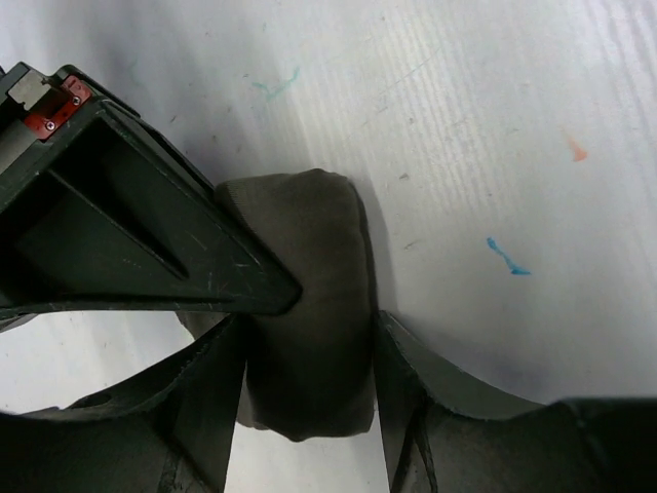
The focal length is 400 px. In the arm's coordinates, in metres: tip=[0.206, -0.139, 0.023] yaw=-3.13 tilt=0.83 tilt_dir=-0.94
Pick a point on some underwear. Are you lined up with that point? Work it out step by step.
Underwear: at (319, 248)
Where the gripper would land, going straight down: (313, 315)
Gap right in the image ≈ 0.006 m
Gap up in the image ≈ 0.027 m
Image right, in the arm's axes = (cos(yaw), sin(yaw)) = (cos(-3.13), sin(-3.13)) = (-1.000, -0.012)
Image up, in the arm's axes = (-sin(yaw), cos(yaw)) = (0.012, -1.000)
Move = gap right × image right + gap up × image up = 0.006 × (-1.000, -0.012) + 0.027 × (0.012, -1.000) = (-0.006, -0.027) m
New position = tip + move = (0.206, -0.139) + (-0.006, -0.027) = (0.200, -0.166) m
Length of the move = √((-0.006)² + (-0.027)²) = 0.028 m
Lined up (within 0.02 m)? 0.028 ≥ 0.02, so no
